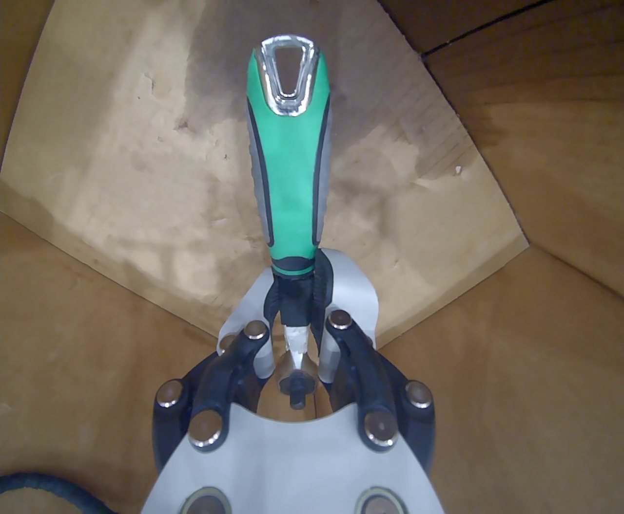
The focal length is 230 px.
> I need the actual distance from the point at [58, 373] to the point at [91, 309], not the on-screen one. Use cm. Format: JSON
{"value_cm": 4.1}
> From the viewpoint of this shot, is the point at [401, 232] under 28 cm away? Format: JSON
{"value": true}
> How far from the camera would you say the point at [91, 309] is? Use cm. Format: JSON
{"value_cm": 14.3}
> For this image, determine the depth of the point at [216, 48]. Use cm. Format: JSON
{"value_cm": 9.7}
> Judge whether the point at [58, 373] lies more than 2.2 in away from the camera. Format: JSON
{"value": true}
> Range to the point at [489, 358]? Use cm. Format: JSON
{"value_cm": 14.0}
